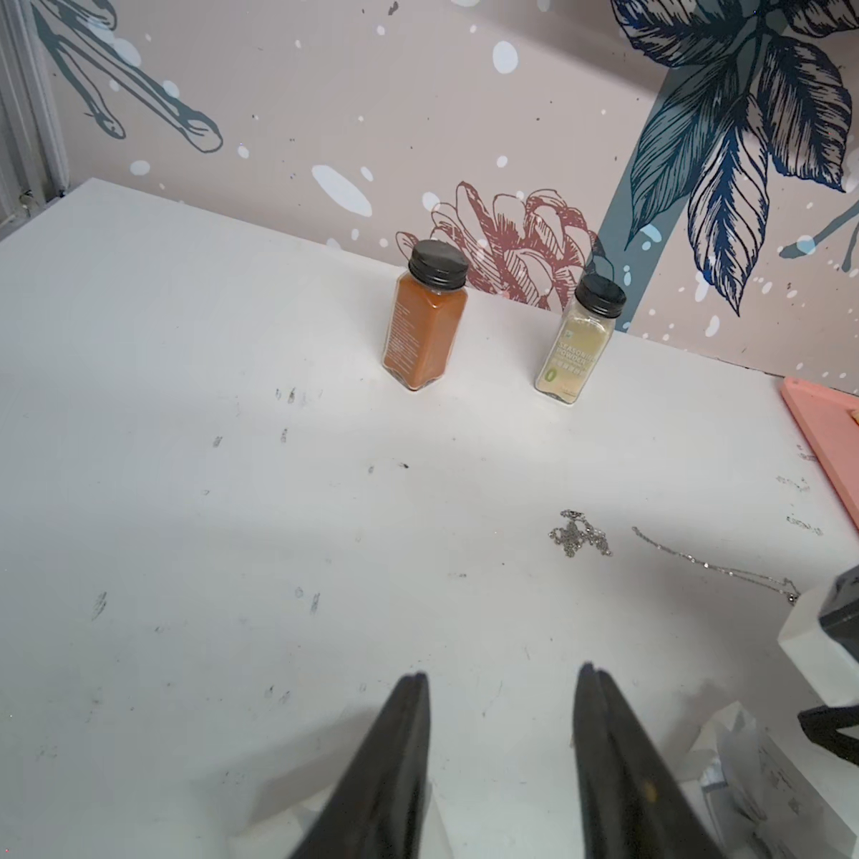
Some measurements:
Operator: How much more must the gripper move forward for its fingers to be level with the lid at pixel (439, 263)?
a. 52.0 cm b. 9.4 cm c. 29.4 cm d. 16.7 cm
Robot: c
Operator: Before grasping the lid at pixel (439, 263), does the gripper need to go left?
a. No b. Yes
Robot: b
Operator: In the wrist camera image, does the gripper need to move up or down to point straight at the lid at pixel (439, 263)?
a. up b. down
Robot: a
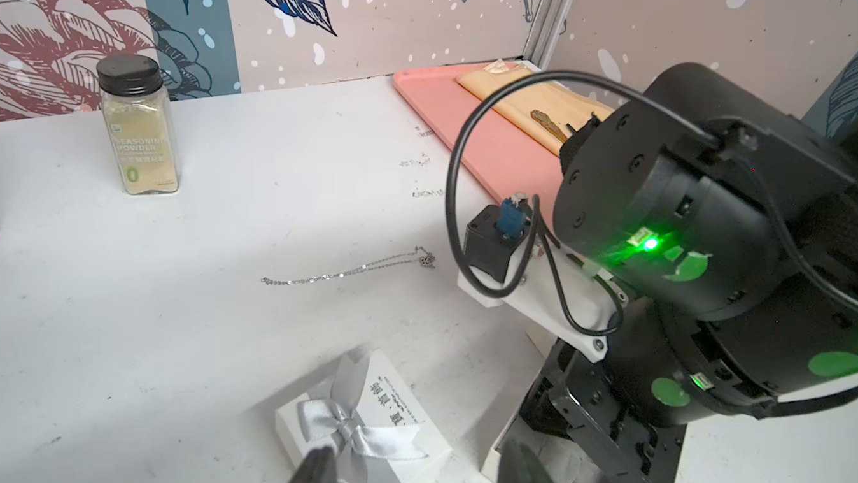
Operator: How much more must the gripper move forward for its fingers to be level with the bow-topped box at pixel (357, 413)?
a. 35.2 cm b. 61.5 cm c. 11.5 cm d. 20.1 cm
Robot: c
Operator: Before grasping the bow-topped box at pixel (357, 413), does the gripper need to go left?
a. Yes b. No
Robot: a
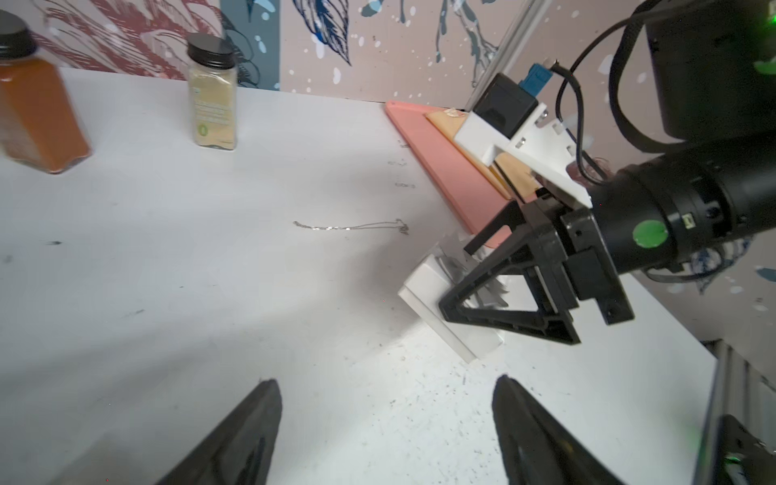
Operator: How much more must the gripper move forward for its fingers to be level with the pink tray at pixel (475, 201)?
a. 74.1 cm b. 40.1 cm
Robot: b
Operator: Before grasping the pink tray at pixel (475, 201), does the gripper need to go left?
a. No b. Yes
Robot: a
